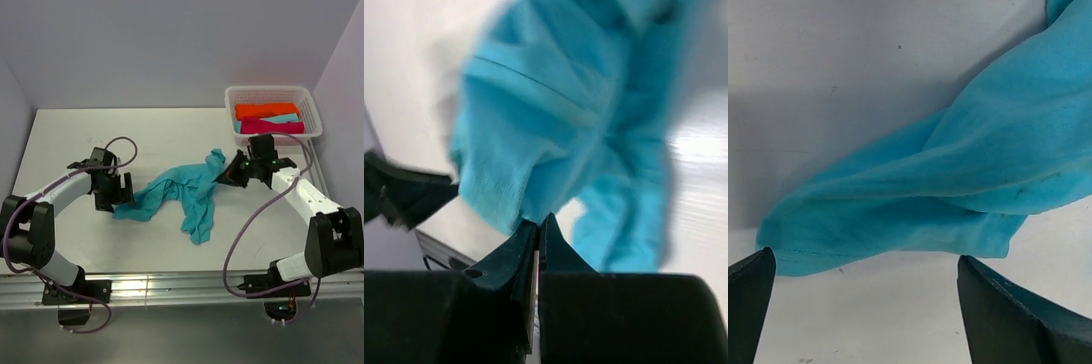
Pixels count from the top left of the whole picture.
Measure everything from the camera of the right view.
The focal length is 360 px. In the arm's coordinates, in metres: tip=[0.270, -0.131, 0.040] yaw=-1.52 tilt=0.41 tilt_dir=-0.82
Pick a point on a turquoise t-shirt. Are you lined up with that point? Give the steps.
Turquoise t-shirt: at (1026, 153)
Going straight down, the gripper lands at: (850, 227)
Error right in the image: about 0.055 m
Error up in the image: about 0.048 m
Image right, in the arm's axes = (cos(yaw), sin(yaw)) = (cos(-1.52), sin(-1.52)) = (0.051, -0.999)
Image up, in the arm's axes = (-sin(yaw), cos(yaw)) = (0.999, 0.051)
Move = error right * image right + error up * image up = 0.055 * (0.051, -0.999) + 0.048 * (0.999, 0.051) = (0.051, -0.052) m
Goal = tip + move = (0.270, -0.131) + (0.051, -0.052) = (0.321, -0.183) m
Distance to move = sqrt(0.051^2 + (-0.052)^2) = 0.073 m
Lined up (within 0.02 m)? 0.073 >= 0.02, so no
